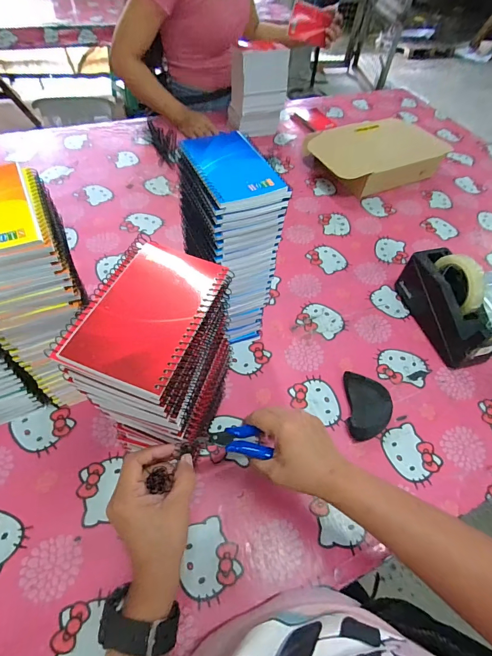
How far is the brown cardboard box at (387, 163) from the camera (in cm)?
91.8
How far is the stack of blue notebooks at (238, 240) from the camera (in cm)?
51.8
